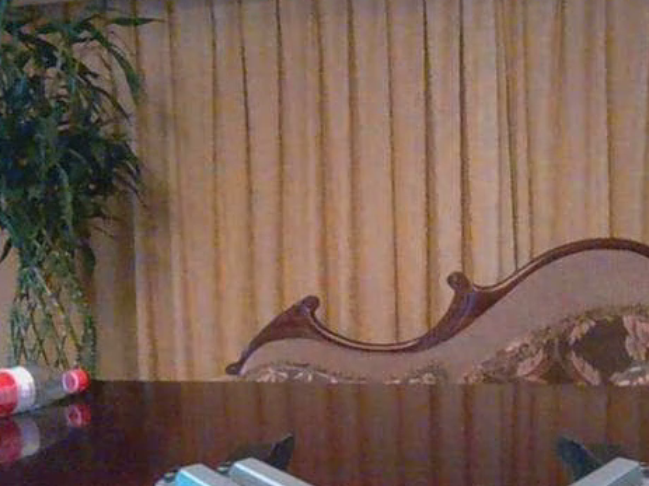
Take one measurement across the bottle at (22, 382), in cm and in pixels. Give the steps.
Physical size ≈ 6.0 cm
Endpoints: (20, 365), (27, 409)
Apparent size = √((27 − 20)² + (409 − 365)²) = 45 px
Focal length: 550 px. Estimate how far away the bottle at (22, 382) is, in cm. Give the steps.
Distance from the camera = focal length × physical size / apparent size = 550 × 6.0 / 45 = 73.3 cm
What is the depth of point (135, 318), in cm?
275.7
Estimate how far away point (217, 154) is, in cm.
264.3
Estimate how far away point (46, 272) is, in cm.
207.9
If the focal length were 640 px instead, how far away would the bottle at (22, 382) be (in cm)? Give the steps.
Distance from the camera = focal length × physical size / apparent size = 640 × 6.0 / 45 = 85.3 cm
